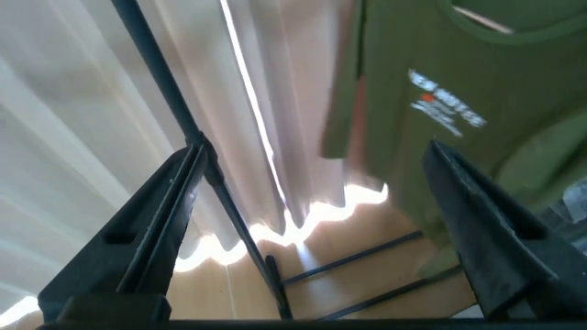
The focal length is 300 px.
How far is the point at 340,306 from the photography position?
99.1 cm

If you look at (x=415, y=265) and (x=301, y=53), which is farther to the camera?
(x=415, y=265)

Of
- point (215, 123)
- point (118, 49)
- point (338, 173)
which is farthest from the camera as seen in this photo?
point (338, 173)

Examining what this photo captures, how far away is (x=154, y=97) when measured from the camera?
0.595 metres

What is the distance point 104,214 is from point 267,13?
661 millimetres

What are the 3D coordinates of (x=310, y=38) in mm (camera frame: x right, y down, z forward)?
(39, -249, 593)

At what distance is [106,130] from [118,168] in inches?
4.47

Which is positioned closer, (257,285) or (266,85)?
(266,85)

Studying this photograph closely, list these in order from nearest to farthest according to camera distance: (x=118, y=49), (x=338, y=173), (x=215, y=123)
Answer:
(x=118, y=49), (x=215, y=123), (x=338, y=173)

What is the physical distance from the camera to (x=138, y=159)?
68.7 centimetres

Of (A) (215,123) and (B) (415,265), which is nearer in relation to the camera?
(A) (215,123)

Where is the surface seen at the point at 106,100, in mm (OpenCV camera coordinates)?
(-351, -121, 565)

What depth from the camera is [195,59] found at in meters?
0.554

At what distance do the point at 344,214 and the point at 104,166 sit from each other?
84.4cm

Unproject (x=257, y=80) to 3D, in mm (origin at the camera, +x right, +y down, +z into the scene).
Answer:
(-70, -175, 623)

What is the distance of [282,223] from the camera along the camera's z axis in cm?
105.4

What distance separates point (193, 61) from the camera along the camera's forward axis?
558 mm

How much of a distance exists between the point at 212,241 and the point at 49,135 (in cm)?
60.2

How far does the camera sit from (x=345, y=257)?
1.092m

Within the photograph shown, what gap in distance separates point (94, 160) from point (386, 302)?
0.947 metres

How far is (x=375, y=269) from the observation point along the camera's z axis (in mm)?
1054

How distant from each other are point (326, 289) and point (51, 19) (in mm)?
1003

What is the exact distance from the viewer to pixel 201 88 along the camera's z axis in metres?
0.601
